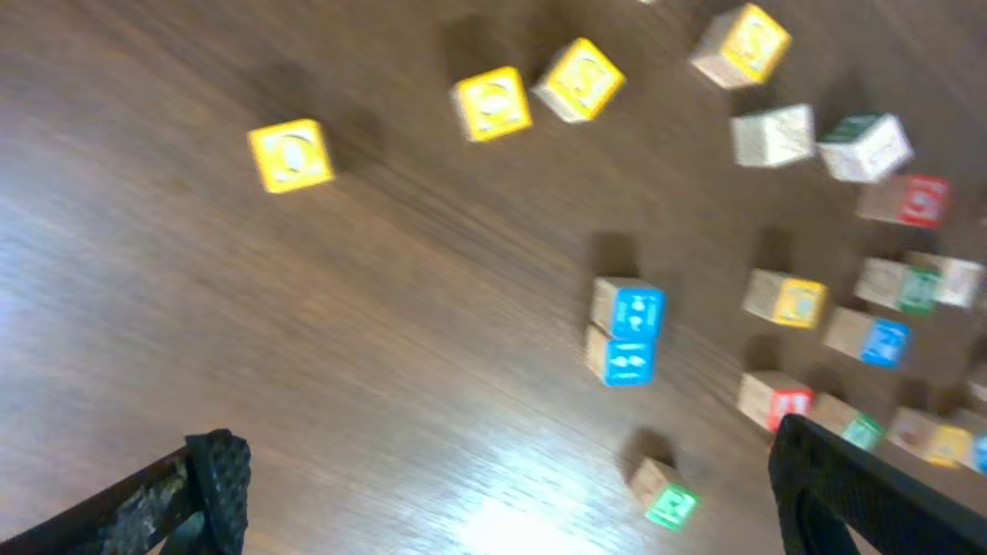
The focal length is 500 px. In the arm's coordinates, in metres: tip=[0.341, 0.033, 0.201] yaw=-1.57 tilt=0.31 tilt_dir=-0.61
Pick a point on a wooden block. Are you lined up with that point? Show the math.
Wooden block: pixel (488, 94)
Where the gripper would land: (428, 264)
Error right in the picture ≈ 0.029 m
Error up in the picture ≈ 0.093 m
Picture right, in the arm's axes = (cos(yaw), sin(yaw)) = (cos(-1.57), sin(-1.57)) = (0.001, -1.000)
Picture up, in the arm's axes = (-sin(yaw), cos(yaw)) = (1.000, 0.001)
Move = error right × picture right + error up × picture up = 0.029 × (0.001, -1.000) + 0.093 × (1.000, 0.001) = (0.093, -0.029) m
Goal = tip + move = (0.341, 0.033) + (0.093, -0.029) = (0.434, 0.004) m
Distance to move = √(0.093² + (-0.029)²) = 0.097 m
Lined up (within 0.02 m)? 0.097 ≥ 0.02, so no
